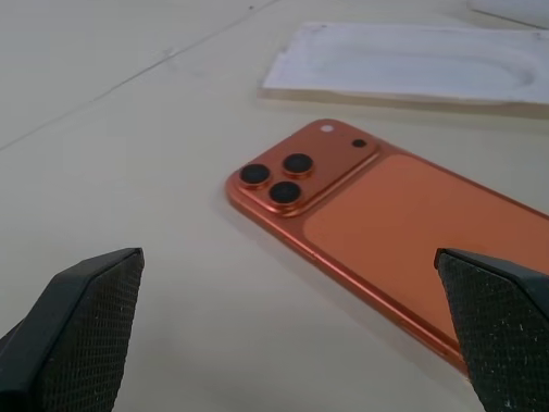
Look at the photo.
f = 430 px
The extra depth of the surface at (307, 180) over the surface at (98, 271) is 11 cm.
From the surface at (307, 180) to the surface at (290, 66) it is 12 cm.
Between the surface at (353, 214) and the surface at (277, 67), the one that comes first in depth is the surface at (353, 214).
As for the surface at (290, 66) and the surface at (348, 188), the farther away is the surface at (290, 66).
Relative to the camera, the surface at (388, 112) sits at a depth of 24 cm.
